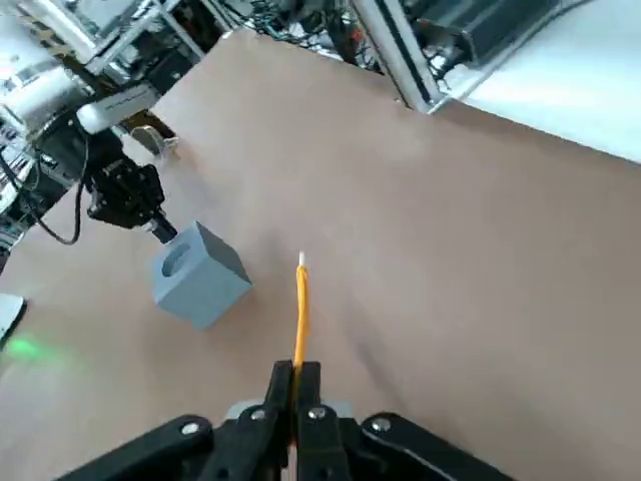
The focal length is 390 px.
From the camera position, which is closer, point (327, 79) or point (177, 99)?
point (327, 79)

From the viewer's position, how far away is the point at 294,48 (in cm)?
93.1

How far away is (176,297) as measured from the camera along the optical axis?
459mm

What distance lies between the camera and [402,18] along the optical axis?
460 mm

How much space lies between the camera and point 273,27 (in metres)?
1.067

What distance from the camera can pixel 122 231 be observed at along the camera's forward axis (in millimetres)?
877

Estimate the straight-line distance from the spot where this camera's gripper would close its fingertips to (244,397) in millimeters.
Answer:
282

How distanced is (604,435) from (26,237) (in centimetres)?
169.0

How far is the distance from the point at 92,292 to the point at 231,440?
819mm

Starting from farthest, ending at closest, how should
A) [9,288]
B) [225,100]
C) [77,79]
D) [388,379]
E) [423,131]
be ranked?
[9,288] > [225,100] > [423,131] > [77,79] > [388,379]

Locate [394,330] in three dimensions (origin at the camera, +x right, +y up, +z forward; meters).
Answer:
(0.066, -0.080, 0.352)

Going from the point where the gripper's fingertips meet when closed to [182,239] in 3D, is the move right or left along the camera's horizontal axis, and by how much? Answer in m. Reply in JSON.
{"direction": "left", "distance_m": 0.171}

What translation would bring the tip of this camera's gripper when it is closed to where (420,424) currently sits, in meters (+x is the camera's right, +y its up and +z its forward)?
(0.084, -0.085, 0.139)

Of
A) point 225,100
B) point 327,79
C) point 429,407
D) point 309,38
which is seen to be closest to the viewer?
point 429,407

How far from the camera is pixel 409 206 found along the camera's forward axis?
0.428 metres

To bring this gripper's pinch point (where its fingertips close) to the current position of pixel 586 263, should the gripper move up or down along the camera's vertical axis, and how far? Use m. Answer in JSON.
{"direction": "up", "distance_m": 0.039}

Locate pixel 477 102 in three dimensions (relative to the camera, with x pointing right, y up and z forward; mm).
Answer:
(186, 167, 462)

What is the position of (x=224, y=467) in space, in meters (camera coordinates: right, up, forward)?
(-0.020, -0.046, 0.079)

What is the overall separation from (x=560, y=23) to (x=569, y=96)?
136 mm

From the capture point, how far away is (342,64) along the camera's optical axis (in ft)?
2.399

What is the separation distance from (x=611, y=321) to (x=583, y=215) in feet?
0.303

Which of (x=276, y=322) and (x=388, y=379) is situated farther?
(x=276, y=322)

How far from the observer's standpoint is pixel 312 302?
0.429 meters

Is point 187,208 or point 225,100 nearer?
point 187,208

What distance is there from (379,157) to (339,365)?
0.273 metres

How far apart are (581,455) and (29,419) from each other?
0.769 m

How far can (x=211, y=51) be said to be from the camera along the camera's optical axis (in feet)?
4.591
